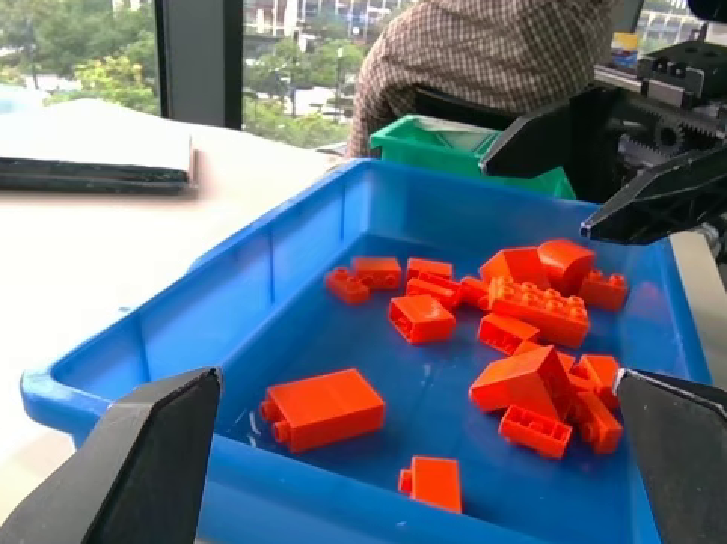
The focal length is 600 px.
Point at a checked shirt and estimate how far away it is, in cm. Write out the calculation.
Position in the image: (492, 48)
Opposite edges: (356, 85), (613, 25)
Span in the image = √((613 - 356)² + (85 - 25)²) = 264 px
Physical span ≈ 35.8 cm
Depth = focal length × physical span / span in the image = 600 × 35.8 / 264 = 81.4 cm
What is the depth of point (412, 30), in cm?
85.2
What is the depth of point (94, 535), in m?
0.059
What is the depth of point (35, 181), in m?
0.491
